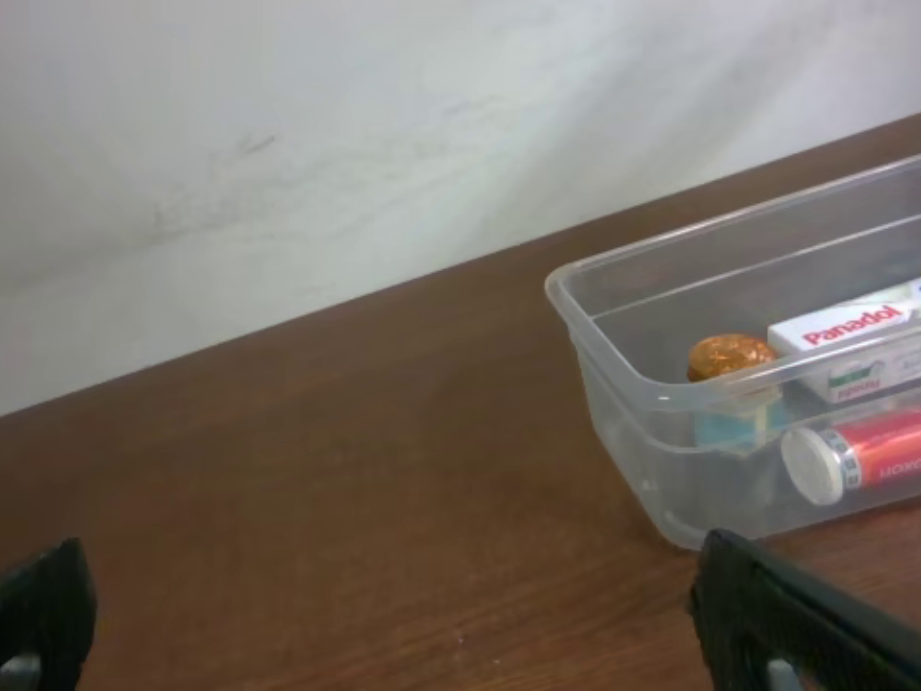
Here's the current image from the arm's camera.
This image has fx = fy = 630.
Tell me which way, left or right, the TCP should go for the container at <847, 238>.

right

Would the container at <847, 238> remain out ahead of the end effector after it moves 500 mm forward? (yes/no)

no

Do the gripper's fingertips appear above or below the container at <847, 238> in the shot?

below

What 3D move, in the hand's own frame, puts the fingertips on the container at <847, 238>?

right: 253 mm, then down: 26 mm, then forward: 270 mm

